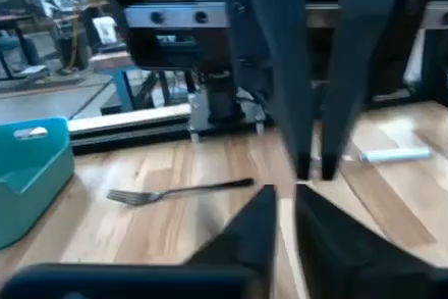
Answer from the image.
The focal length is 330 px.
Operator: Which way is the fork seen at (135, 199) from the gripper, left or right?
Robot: left
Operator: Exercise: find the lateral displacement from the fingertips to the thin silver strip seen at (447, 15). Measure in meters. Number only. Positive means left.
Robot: -0.066
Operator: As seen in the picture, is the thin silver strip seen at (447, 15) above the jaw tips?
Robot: yes
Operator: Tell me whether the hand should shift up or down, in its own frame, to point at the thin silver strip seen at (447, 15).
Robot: up
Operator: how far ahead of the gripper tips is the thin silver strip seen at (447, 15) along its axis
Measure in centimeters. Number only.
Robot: 4.5
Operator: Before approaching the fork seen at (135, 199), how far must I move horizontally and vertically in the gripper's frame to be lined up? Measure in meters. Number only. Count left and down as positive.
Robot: 0.163, 0.150
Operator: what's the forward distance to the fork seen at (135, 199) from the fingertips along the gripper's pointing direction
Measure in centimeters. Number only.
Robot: 26.2
